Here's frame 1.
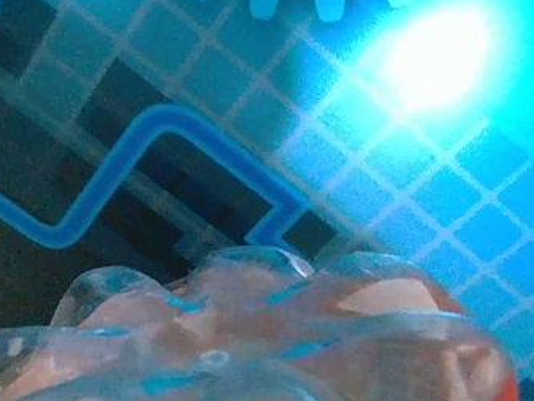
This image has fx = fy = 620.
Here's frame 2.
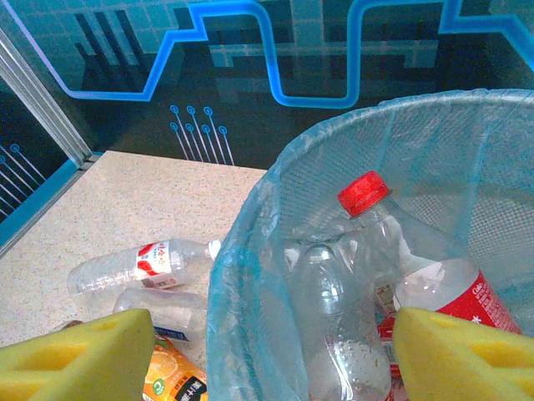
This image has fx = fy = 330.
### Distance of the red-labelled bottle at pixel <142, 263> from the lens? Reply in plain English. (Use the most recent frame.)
Looks like 17.9 inches.

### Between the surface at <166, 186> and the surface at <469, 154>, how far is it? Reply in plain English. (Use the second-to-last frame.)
7.3 inches or so.

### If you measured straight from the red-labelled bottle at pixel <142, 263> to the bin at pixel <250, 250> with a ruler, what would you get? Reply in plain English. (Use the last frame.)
Estimated: 13.1 inches.

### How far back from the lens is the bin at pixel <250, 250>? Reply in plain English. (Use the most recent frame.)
Its depth is about 6.8 inches.

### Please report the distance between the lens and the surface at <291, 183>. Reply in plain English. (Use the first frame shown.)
It's roughly 15.4 inches from the lens.

